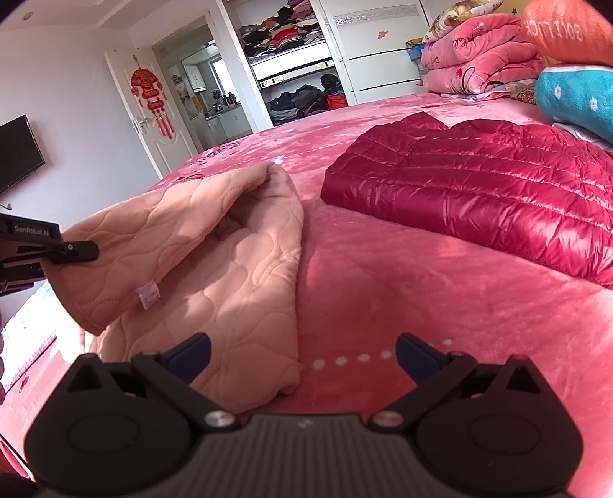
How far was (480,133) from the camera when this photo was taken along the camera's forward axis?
0.31 meters

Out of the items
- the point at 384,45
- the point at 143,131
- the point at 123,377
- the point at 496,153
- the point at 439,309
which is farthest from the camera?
the point at 143,131

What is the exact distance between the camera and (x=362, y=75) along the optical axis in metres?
1.85

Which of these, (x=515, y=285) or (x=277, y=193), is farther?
(x=277, y=193)

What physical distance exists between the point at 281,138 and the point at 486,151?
83.6 centimetres

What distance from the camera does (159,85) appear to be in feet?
7.10

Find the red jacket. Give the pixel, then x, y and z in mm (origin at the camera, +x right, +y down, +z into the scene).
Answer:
[478, 184], at (167, -81, 232)

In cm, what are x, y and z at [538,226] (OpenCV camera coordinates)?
(19.6, -3.5, 18.0)

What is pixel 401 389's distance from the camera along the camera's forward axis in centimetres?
16.7

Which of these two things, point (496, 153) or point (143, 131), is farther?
point (143, 131)

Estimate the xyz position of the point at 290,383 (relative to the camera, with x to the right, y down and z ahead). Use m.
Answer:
(-0.011, 0.080, 0.186)

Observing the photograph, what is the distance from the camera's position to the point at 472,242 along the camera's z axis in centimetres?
25.1

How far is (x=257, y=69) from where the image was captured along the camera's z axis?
6.257 feet

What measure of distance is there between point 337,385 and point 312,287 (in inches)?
4.45

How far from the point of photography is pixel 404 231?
30.1cm

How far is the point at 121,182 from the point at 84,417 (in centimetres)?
237.3

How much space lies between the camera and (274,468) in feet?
0.14

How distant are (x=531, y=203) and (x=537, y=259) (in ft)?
0.16
